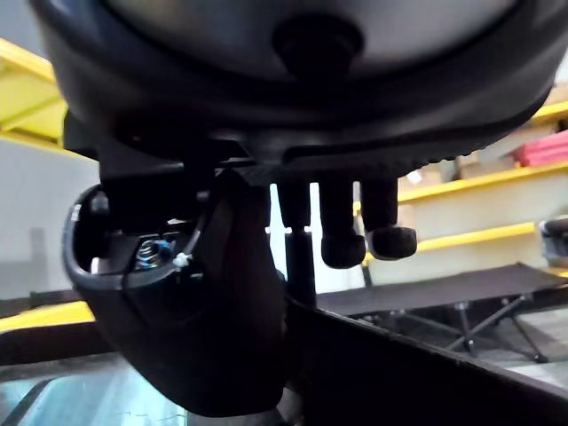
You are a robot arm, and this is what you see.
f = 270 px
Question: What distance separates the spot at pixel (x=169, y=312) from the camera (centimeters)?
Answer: About 6.1 centimeters.

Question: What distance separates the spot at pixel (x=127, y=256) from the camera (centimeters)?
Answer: About 6.2 centimeters.

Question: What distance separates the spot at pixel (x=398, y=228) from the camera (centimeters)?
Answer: About 12.5 centimeters.

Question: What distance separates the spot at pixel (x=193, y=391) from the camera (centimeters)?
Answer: About 7.6 centimeters.

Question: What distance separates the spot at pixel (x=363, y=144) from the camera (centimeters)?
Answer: About 6.1 centimeters.

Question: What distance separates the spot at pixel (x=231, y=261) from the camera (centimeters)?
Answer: About 6.6 centimeters.

